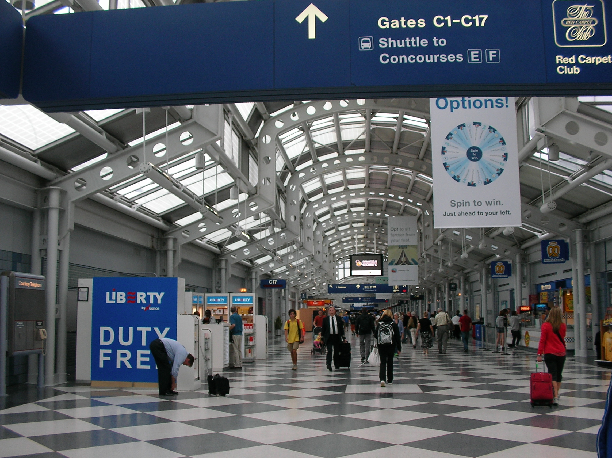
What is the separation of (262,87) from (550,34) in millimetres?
2435

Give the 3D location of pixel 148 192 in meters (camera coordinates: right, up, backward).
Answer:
(-4.76, 1.10, -15.97)

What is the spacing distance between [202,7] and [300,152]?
20.2 metres

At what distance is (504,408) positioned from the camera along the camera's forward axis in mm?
7266

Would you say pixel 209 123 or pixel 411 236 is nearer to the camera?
pixel 209 123

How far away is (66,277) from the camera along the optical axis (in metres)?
11.3

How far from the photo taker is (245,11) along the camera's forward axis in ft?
14.9

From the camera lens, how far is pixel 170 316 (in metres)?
9.77

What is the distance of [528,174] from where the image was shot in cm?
1836

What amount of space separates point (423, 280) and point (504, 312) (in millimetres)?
30437

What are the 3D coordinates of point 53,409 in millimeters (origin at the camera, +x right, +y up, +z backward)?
(-3556, -2541, -7430)

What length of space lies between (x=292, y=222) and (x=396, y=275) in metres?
5.56

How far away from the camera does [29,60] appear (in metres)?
4.70

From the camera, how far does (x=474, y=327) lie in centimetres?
3147

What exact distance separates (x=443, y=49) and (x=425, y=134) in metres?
17.4

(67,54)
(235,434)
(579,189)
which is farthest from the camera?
(579,189)

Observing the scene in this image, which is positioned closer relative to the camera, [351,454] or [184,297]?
[351,454]

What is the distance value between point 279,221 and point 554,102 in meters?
13.8

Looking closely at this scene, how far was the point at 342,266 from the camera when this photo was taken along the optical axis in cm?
7538

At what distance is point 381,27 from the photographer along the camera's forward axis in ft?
14.4

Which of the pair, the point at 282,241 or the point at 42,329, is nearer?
the point at 42,329

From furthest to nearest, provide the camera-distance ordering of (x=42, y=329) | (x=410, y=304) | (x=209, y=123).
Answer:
(x=410, y=304), (x=209, y=123), (x=42, y=329)

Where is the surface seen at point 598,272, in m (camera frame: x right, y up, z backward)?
(9.86, -1.47, -17.73)
